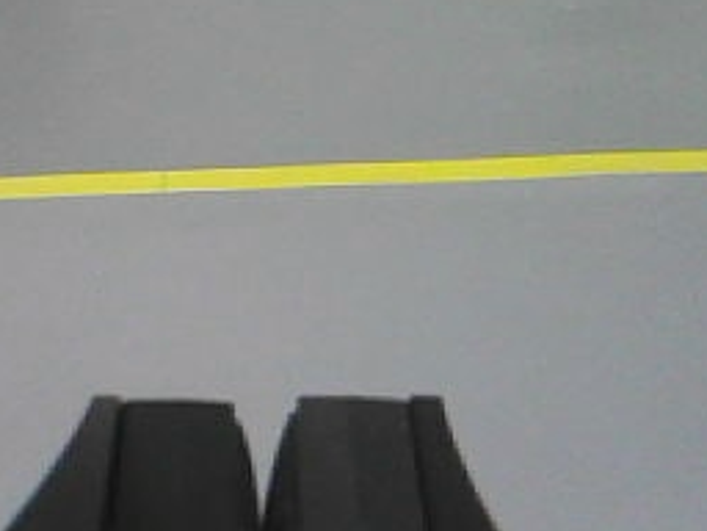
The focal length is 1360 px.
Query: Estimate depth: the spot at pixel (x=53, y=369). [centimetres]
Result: Around 150.6 centimetres.
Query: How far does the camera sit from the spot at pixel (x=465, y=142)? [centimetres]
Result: About 191.0 centimetres from the camera.
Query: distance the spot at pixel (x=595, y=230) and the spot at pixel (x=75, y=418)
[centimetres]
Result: Around 70.1 centimetres, point to point.
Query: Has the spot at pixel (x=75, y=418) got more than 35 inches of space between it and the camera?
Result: yes
